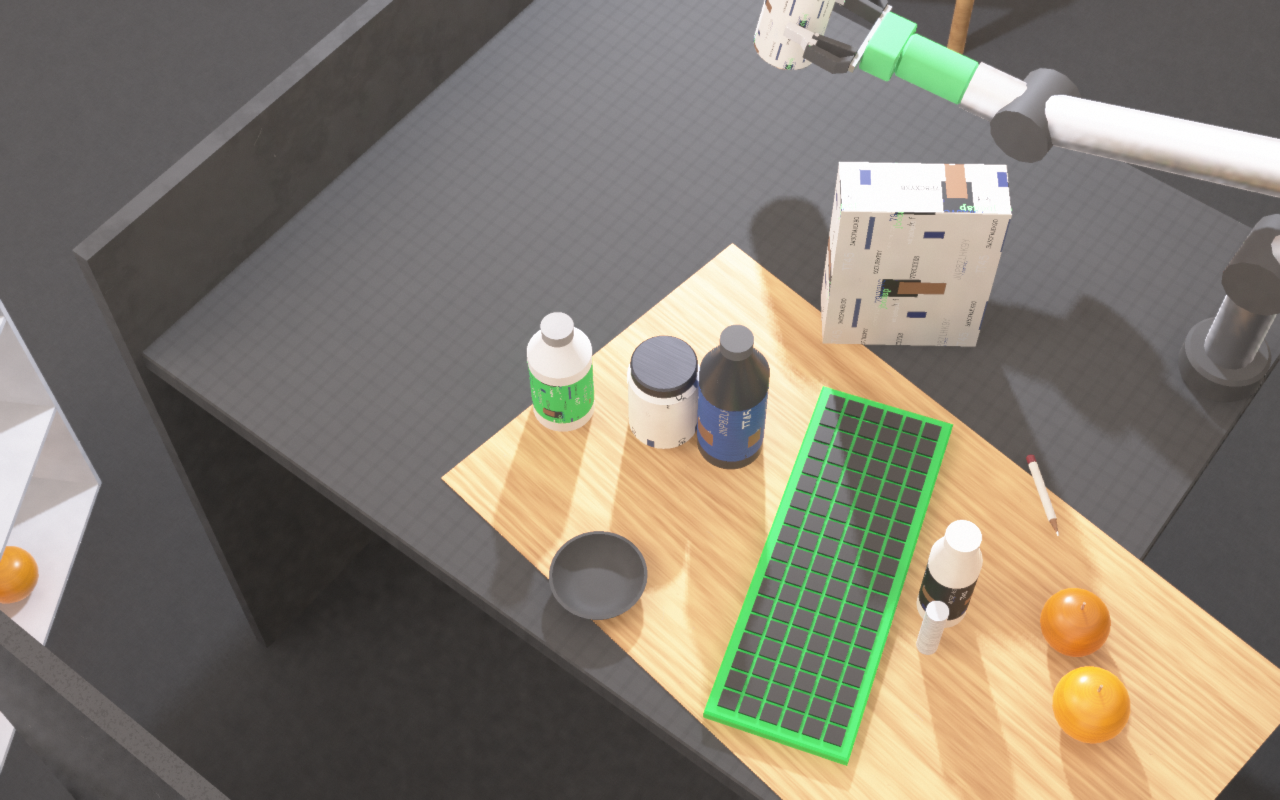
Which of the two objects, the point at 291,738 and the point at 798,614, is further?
the point at 291,738

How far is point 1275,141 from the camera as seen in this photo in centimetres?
145.1

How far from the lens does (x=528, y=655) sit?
2.25 meters

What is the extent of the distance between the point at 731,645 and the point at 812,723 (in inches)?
3.94

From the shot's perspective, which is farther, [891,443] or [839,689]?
[891,443]

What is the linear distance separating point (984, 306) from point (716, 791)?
32.30 inches

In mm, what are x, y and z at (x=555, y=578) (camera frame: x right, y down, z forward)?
(-76, 161, 1528)

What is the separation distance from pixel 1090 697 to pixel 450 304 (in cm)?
72.9

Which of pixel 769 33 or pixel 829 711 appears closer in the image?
pixel 829 711

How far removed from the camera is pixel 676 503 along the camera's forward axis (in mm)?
1587

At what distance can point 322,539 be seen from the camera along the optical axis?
2225 millimetres

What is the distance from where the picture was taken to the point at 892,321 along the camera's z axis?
1.65 meters

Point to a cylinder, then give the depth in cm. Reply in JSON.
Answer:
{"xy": [932, 627], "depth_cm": 145.5}

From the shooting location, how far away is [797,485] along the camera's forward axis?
1577 millimetres

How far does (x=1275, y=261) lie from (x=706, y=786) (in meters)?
1.02

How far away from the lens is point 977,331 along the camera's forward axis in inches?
65.25

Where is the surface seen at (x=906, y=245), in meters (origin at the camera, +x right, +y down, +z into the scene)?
(0.243, -0.141, 1.547)

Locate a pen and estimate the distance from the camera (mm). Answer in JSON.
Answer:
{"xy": [1042, 492], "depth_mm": 1581}

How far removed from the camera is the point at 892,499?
156.9 centimetres
